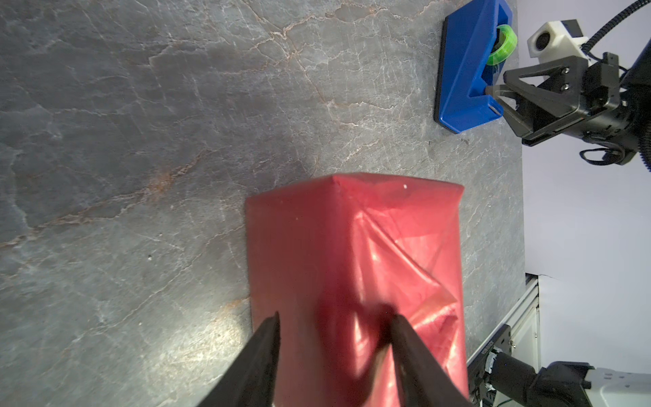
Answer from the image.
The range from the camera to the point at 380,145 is 0.27 meters.
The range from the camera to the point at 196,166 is 0.17 meters.
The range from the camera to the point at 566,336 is 0.59 meters.
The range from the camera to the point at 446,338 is 0.10 meters.
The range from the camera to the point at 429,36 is 0.32 meters.
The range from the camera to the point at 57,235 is 0.13 meters.
